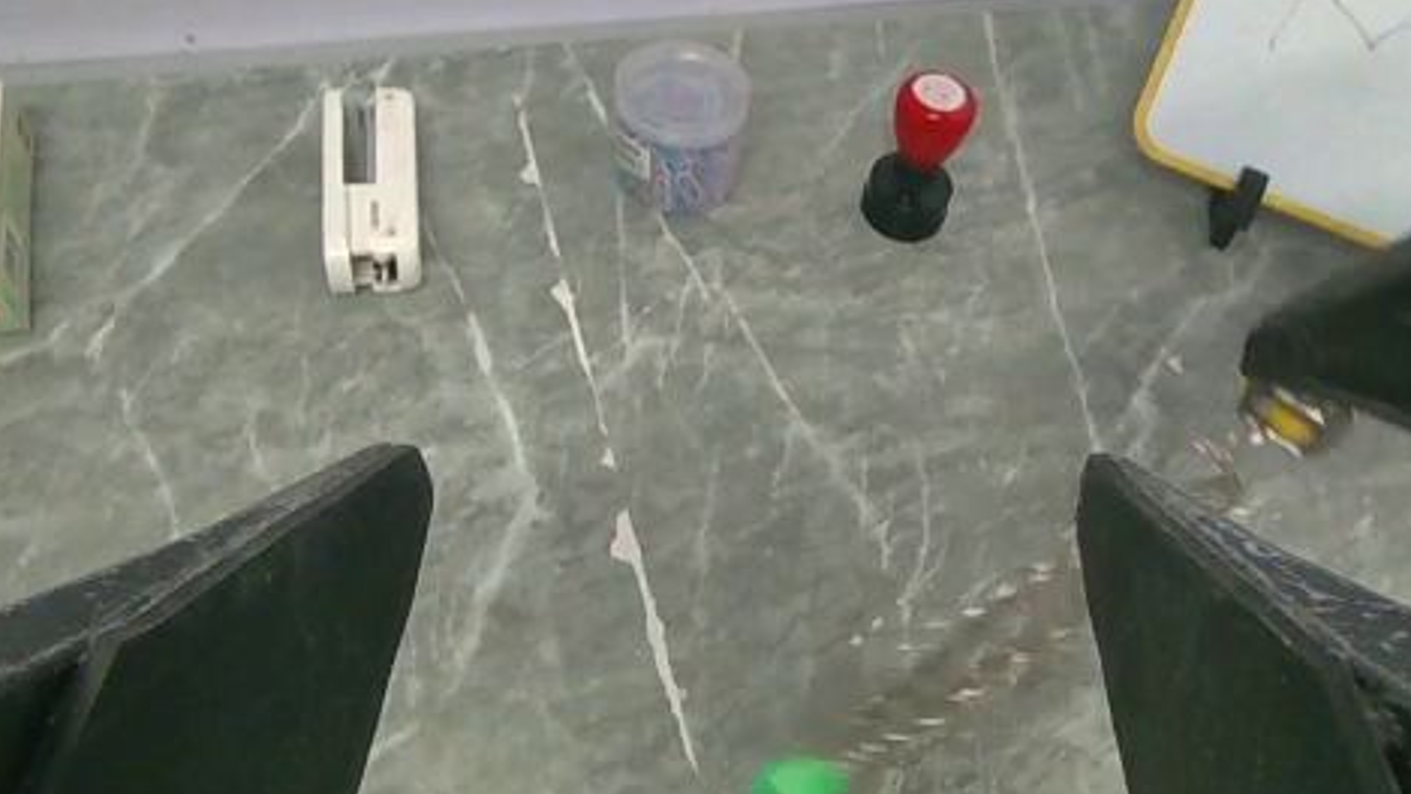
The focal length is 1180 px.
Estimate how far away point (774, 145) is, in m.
0.581
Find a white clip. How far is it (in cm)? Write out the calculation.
Position in the image: (368, 145)
Endpoints: (323, 190), (416, 190)
Apparent size = 416 - 323 = 93 px
Physical size: about 3.7 cm
Distance = focal length * physical size / apparent size = 1180 * 3.7 / 93 = 46.9 cm
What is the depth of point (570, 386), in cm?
47.5
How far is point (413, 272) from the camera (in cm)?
47.8
